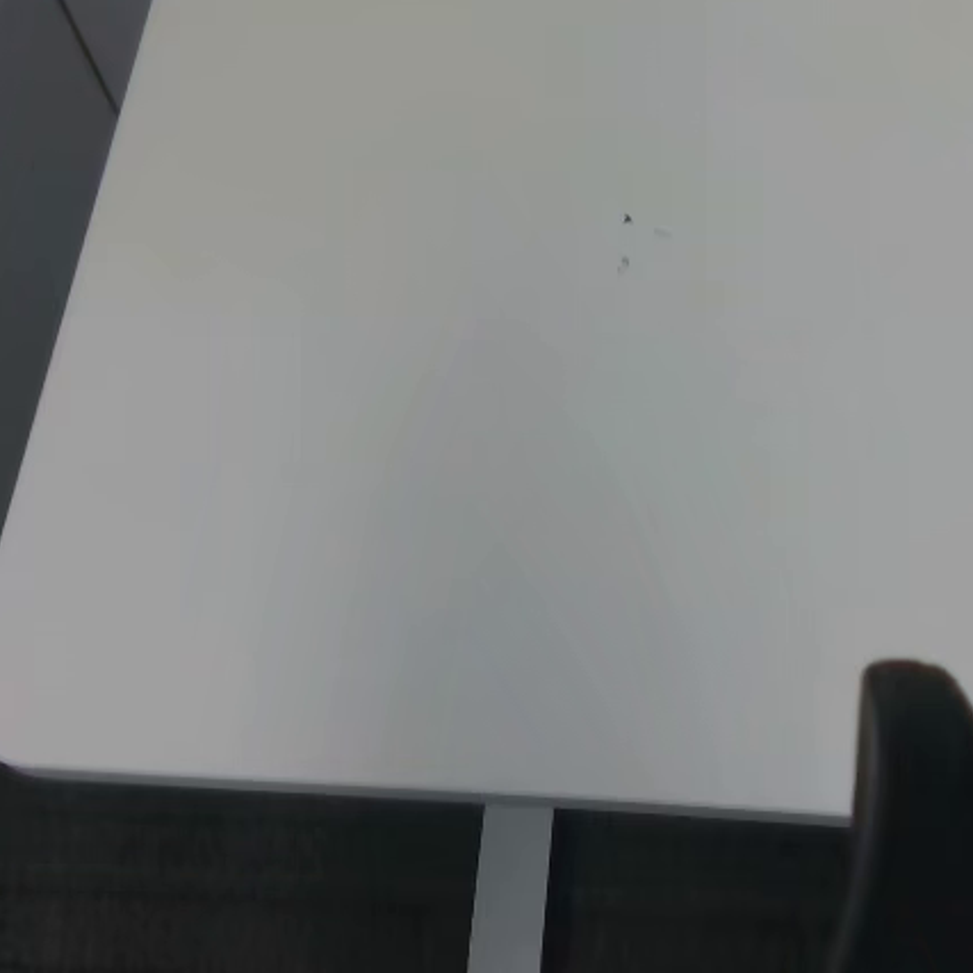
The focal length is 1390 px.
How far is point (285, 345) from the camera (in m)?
0.54
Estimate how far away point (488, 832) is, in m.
1.18
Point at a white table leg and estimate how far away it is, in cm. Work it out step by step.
Pixel: (509, 917)
Edge pixels: (477, 886), (545, 893)
Span in the image = √((545 - 477)² + (893 - 886)²) = 68 px
Real span ≈ 5.7 cm
Distance from the camera = focal length × real span / span in the image = 1390 × 5.7 / 68 = 116.5 cm
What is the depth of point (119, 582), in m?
0.50
